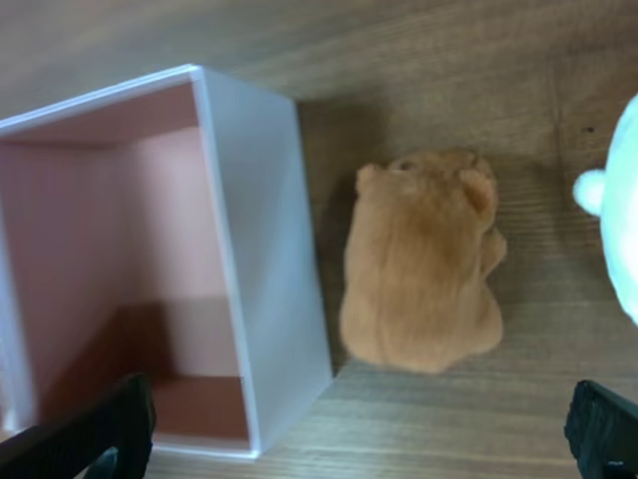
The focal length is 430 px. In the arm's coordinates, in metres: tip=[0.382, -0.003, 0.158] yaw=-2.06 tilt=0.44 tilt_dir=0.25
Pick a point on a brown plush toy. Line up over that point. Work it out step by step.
Brown plush toy: at (420, 317)
Spot straight below the gripper: (437, 295)
Gap right in the picture: about -0.007 m
Gap up in the picture: about -0.010 m
Picture right, in the arm's axes = (cos(yaw), sin(yaw)) = (cos(-2.06), sin(-2.06)) = (-0.470, -0.883)
Picture up, in the arm's axes = (-sin(yaw), cos(yaw)) = (0.883, -0.470)
Move = gap right * picture right + gap up * picture up = -0.007 * (-0.470, -0.883) + (-0.010) * (0.883, -0.470) = (-0.006, 0.011) m
New position = tip + move = (0.382, -0.003) + (-0.006, 0.011) = (0.376, 0.008) m
Distance to move = sqrt((-0.006)^2 + 0.011^2) = 0.013 m
Lined up before moving (within 0.02 m)? 0.013 < 0.02, so yes
